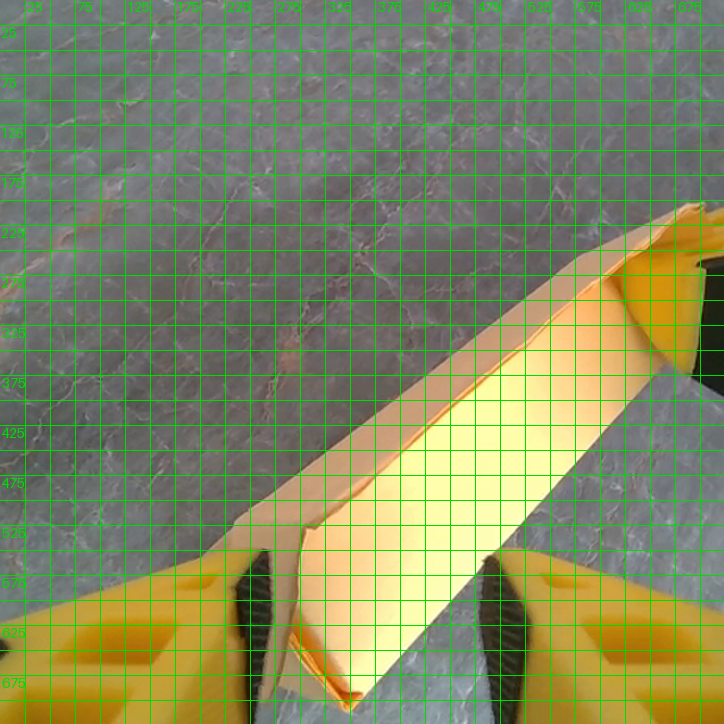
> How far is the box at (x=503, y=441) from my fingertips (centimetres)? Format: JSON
{"value_cm": 7.6}
